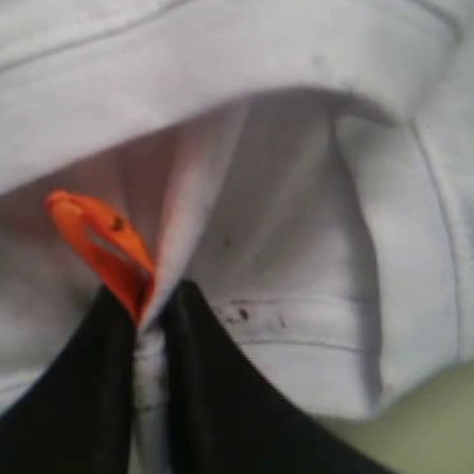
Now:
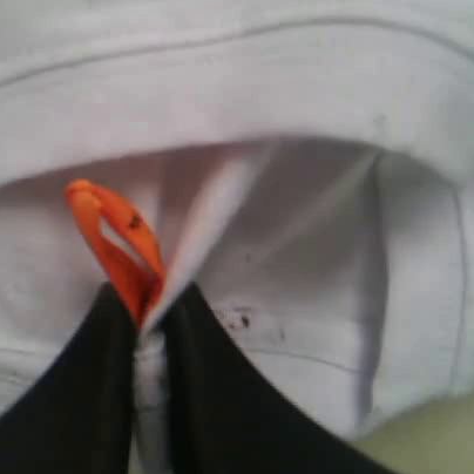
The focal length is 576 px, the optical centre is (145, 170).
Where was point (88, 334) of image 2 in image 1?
on the gripper
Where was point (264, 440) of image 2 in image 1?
on the gripper
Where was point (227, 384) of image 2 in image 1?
on the gripper
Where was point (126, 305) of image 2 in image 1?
on the gripper
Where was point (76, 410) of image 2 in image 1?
on the gripper
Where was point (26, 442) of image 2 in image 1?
on the gripper
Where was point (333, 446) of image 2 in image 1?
on the gripper
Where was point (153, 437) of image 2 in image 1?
on the gripper
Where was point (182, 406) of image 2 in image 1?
on the gripper
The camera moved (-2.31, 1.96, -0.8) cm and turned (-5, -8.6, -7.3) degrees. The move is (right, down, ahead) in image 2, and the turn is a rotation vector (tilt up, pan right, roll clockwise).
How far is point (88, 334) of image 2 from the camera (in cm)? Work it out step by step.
Match in image 1: it moves with the camera, so can't triangulate
Depth ~ 9.3 cm
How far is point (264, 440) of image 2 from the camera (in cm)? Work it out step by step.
Match in image 1: it moves with the camera, so can't triangulate
Depth ~ 6.6 cm
